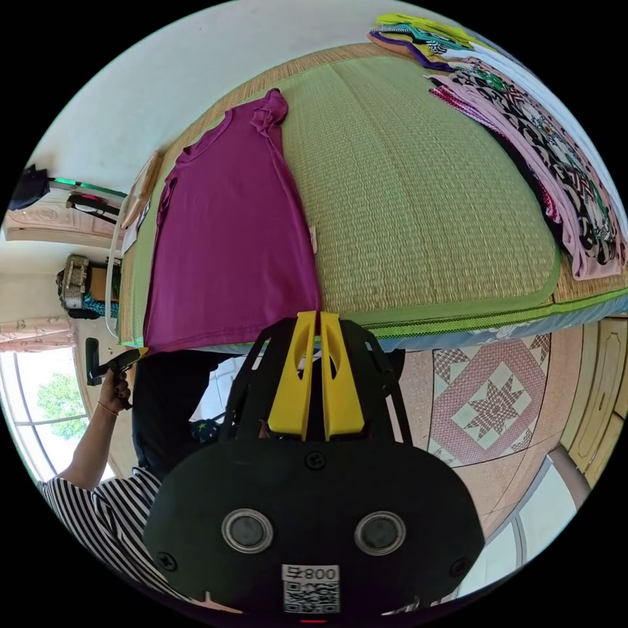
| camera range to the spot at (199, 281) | 10.9in. |
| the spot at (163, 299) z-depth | 13.5in. |
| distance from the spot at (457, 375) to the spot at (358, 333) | 27.1in. |
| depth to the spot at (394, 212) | 6.1in. |
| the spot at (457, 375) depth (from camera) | 21.0in. |
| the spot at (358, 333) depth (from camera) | 3.9in. |
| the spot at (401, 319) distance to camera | 6.0in. |
